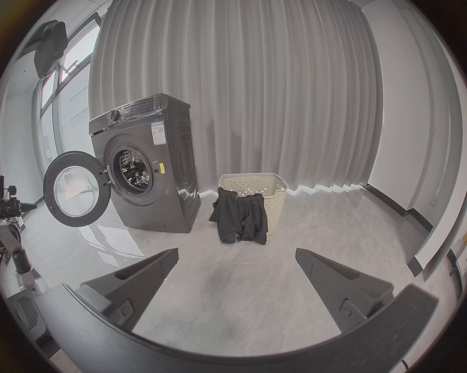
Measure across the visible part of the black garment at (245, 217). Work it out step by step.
True size ≈ 29.3 cm
Endpoints: (212, 213), (267, 221)
Size in the image = √((267 - 212)² + (221 - 213)²) = 56 px
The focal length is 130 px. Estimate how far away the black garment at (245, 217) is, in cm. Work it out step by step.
Distance from the camera = focal length · true size / size in the image = 130 · 29.3 / 56 = 68.0 cm
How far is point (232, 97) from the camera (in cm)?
92.8
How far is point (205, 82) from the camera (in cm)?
84.5
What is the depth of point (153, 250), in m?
0.66
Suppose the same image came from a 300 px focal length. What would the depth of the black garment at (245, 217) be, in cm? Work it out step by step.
Distance from the camera = focal length · true size / size in the image = 300 · 29.3 / 56 = 157.0 cm
